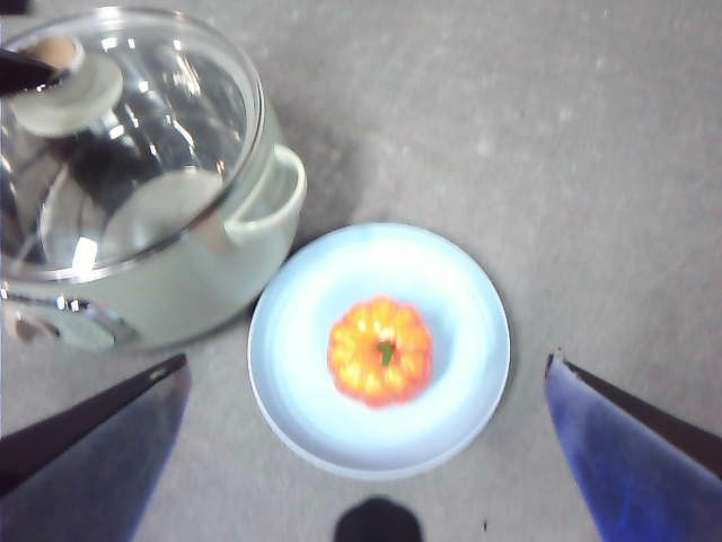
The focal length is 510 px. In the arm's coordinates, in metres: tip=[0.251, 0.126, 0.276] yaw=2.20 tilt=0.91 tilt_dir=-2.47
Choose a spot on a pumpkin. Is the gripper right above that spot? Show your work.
Pumpkin: at (380, 349)
Spot straight below the gripper: (383, 499)
Offset right in the picture ≈ -0.001 m
Offset up in the picture ≈ 0.085 m
Picture right, in the arm's axes = (cos(yaw), sin(yaw)) = (cos(2.20), sin(2.20)) = (-0.589, 0.808)
Picture up, in the arm's axes = (-sin(yaw), cos(yaw)) = (-0.808, -0.589)
Move = offset right × picture right + offset up × picture up = -0.001 × (-0.589, 0.808) + 0.085 × (-0.808, -0.589) = (-0.068, -0.051) m
Target = tip + move = (0.251, 0.126) + (-0.068, -0.051) = (0.183, 0.075) m
Distance to move = √((-0.068)² + (-0.051)²) = 0.085 m
Lined up (within 0.02 m)? 0.085 ≥ 0.02, so no
